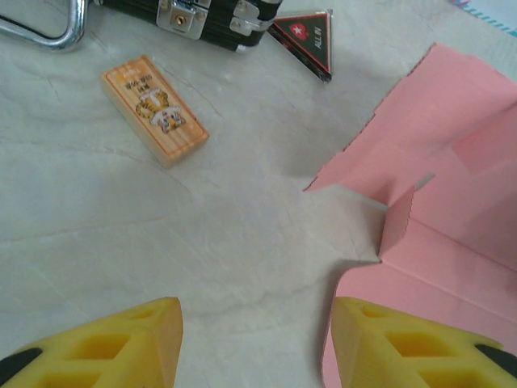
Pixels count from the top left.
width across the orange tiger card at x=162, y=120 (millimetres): 31
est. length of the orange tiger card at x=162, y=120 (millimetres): 61
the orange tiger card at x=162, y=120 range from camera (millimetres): 172
